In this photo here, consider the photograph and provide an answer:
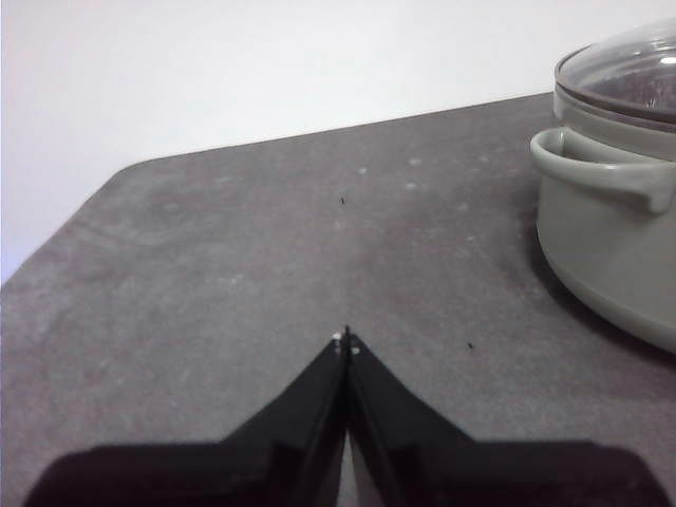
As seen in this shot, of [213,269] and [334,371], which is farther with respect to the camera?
[213,269]

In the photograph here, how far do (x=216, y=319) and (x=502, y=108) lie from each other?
54.3 centimetres

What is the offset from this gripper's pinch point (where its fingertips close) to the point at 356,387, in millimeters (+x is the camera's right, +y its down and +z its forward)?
(2, 1, -31)

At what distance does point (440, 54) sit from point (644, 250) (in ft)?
1.847

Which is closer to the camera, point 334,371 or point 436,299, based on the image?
point 334,371

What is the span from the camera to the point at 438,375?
288mm

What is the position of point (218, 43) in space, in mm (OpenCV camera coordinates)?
(-185, -305, 699)

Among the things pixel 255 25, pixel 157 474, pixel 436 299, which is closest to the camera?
pixel 157 474

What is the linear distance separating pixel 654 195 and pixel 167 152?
711 mm

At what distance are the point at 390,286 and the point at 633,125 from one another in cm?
19.9

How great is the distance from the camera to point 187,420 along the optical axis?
0.949ft

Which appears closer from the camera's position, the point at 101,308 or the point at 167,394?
the point at 167,394

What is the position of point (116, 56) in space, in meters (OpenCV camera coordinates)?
(-0.333, -0.287, 0.700)

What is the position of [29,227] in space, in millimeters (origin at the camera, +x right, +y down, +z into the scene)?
(-524, -44, 798)

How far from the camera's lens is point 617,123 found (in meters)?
0.230

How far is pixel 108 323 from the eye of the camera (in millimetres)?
393

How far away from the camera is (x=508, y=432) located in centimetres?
24.8

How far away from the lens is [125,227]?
0.558m

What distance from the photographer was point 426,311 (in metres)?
0.341

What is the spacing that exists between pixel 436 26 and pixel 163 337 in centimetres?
58.0

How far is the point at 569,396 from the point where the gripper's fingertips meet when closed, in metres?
0.183

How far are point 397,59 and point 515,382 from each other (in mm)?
573

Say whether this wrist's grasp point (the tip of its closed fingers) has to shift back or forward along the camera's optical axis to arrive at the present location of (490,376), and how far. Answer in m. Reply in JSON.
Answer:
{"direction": "forward", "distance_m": 0.148}

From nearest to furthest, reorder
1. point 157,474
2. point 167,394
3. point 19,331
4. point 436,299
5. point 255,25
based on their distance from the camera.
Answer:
point 157,474, point 167,394, point 436,299, point 19,331, point 255,25

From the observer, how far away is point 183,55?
70.4 centimetres

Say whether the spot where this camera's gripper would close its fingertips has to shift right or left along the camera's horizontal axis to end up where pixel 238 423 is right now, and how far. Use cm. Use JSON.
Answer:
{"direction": "left", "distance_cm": 6.3}

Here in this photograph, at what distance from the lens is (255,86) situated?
2.387ft
